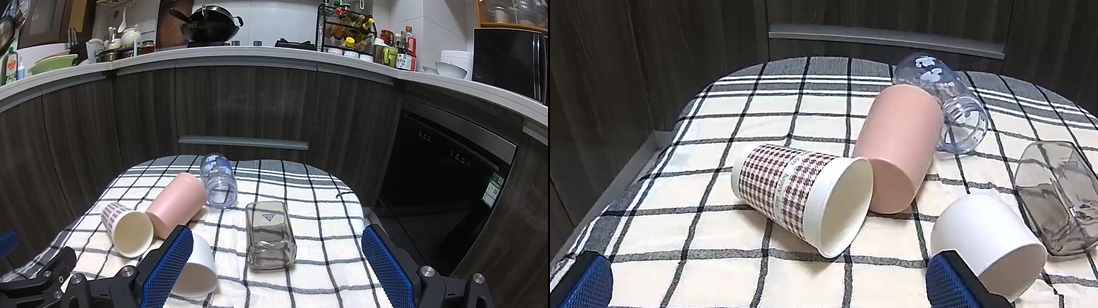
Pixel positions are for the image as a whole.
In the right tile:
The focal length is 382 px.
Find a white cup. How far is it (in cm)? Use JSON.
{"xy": [988, 245], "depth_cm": 19.4}
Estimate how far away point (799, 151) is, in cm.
27.9
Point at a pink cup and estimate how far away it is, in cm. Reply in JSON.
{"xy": [898, 146], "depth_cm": 28.3}
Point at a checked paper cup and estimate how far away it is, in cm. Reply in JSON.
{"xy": [800, 197], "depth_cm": 24.8}
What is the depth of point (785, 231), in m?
0.293
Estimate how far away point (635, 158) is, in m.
1.091
